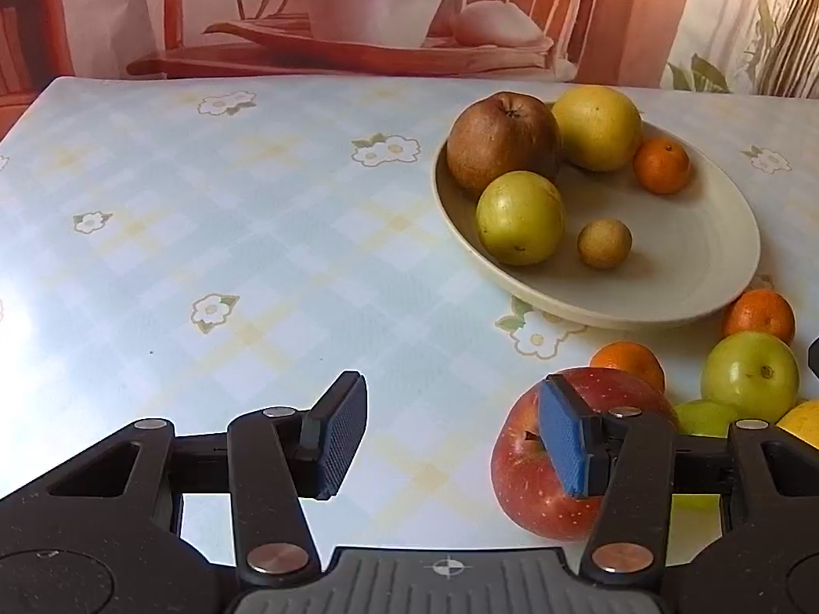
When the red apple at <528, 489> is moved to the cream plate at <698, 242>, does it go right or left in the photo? right
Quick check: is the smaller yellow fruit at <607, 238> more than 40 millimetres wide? no
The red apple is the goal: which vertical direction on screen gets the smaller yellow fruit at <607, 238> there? down
